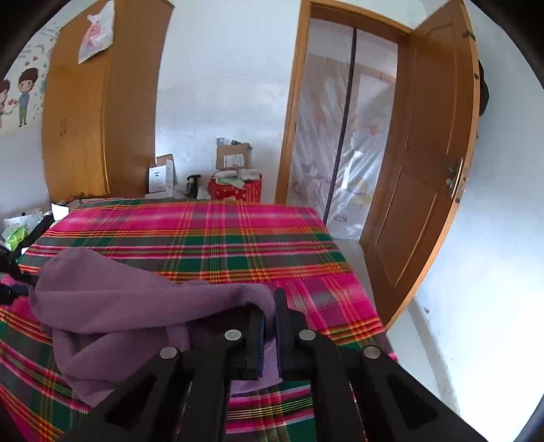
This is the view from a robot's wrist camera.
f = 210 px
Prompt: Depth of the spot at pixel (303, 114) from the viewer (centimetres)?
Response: 137.2 centimetres.

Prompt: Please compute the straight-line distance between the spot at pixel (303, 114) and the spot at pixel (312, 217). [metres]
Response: 1.203 metres.

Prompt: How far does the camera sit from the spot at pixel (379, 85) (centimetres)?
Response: 116.0 centimetres.

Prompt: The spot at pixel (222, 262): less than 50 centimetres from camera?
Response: Yep.

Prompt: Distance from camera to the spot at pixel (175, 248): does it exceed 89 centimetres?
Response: Nope.

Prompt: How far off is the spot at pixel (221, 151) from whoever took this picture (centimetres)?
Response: 120.2 centimetres.

